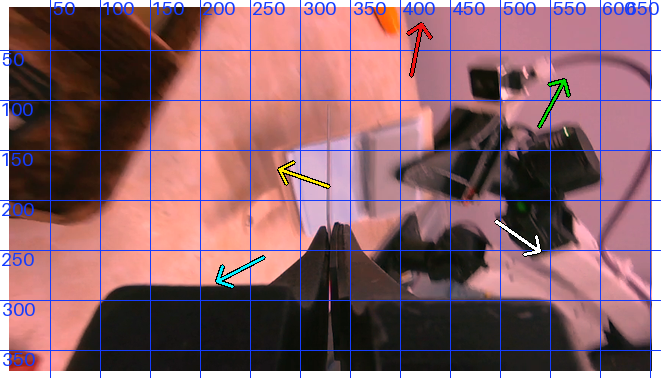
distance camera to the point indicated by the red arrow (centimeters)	69.5
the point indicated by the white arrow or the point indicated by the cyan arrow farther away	point indicated by the white arrow
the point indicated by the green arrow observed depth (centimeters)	61.1
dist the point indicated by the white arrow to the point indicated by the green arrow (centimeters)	38.4
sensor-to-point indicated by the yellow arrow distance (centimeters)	29.4
